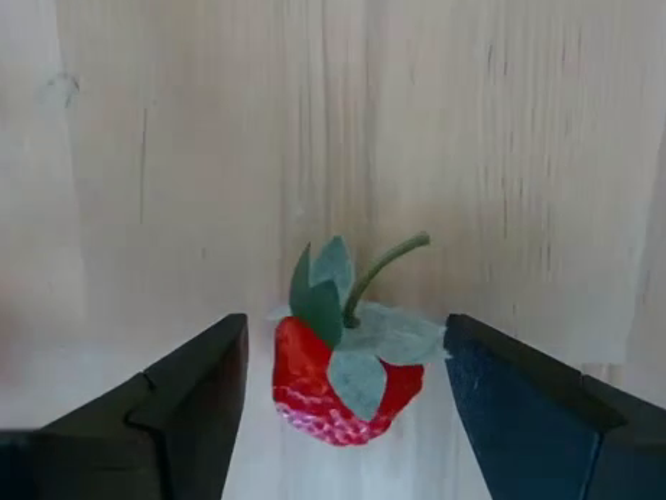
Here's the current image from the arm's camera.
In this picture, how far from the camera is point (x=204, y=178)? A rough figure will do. 11 centimeters.
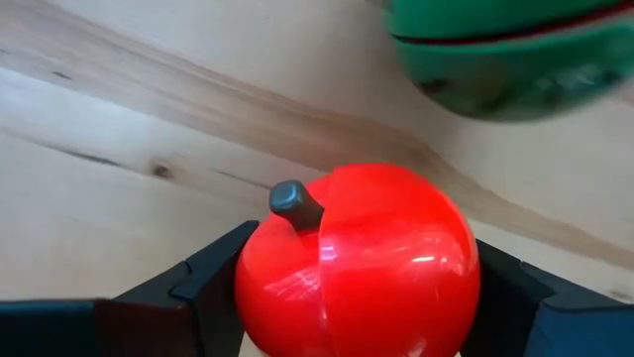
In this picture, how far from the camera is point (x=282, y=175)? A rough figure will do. 11 centimeters.
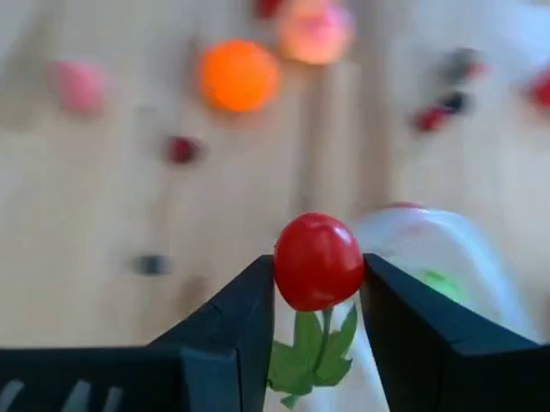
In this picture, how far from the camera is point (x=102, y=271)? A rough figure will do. 23 centimeters.
